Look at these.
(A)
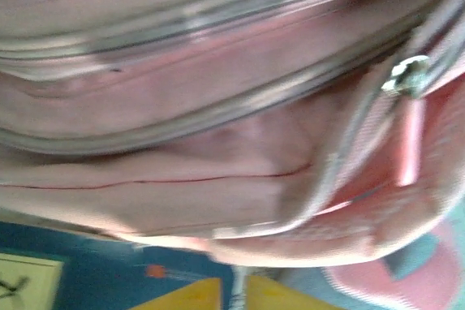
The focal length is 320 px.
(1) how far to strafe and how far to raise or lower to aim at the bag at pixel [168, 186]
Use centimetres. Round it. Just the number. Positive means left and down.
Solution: [+2, -2]
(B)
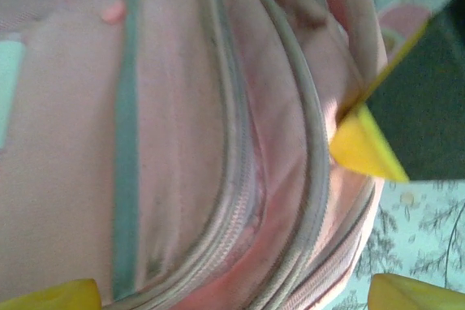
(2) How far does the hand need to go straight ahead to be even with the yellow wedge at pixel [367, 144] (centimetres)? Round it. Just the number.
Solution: 5
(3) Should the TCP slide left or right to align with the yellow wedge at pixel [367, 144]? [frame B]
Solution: right
